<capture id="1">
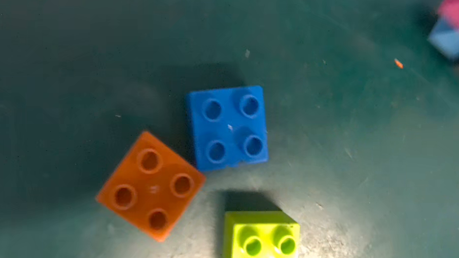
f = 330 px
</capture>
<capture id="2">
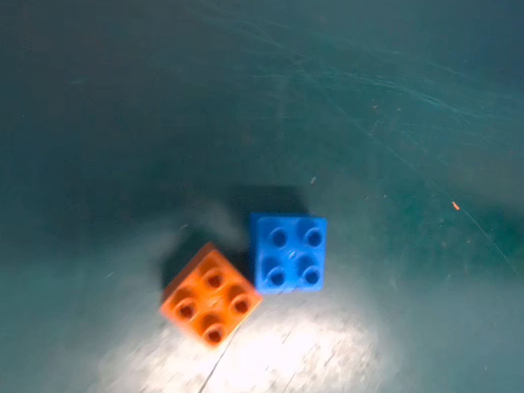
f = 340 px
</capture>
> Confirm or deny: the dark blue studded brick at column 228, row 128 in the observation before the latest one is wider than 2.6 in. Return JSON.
{"result": false}
